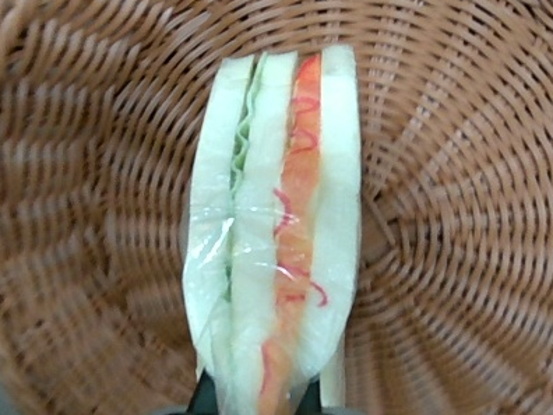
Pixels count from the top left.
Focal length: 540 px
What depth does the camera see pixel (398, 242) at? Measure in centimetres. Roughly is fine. 22
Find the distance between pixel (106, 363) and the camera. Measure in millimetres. 240
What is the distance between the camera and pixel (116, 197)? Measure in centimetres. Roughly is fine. 24
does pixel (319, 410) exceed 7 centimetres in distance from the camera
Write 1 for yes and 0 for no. 1
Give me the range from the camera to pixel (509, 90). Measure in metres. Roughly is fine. 0.20
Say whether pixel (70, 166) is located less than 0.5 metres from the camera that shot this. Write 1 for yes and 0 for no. 1
